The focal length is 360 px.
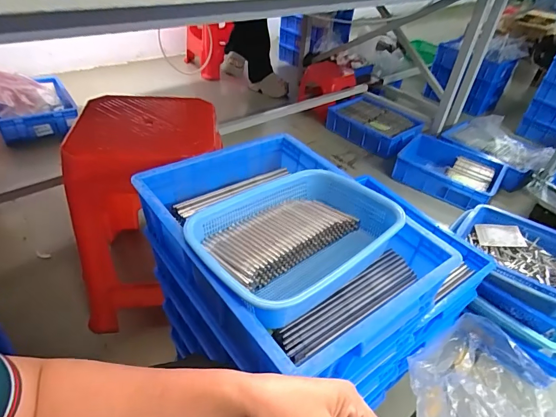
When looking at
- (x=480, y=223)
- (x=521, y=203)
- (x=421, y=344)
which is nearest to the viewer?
(x=421, y=344)

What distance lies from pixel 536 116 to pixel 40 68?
8.405 ft

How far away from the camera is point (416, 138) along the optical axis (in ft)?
5.400

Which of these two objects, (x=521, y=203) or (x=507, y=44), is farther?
(x=507, y=44)

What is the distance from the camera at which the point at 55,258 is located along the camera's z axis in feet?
3.480

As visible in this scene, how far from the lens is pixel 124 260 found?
1.166 meters

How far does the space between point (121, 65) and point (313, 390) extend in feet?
7.285

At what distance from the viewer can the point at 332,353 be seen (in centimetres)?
35.8

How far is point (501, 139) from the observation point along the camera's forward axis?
161.2 centimetres

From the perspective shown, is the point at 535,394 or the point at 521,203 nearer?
the point at 535,394

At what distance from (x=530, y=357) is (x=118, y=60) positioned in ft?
7.341

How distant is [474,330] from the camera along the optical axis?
2.942ft

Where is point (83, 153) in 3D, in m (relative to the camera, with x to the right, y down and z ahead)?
(-0.344, -0.095, 0.675)

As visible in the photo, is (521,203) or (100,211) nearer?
(100,211)

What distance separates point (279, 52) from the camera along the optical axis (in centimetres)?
252.5

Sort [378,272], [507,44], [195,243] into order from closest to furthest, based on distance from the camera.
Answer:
[195,243]
[378,272]
[507,44]

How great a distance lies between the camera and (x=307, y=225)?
0.552 meters

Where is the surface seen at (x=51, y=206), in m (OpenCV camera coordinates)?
(-0.705, -0.002, 1.174)

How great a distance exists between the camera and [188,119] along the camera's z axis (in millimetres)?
833

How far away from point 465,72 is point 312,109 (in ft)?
2.372

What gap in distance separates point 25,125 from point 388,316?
152.3 cm

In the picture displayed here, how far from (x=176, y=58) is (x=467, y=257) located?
209.9 centimetres

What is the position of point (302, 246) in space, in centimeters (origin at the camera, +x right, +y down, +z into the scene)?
(3.6, 5.7, 52.7)
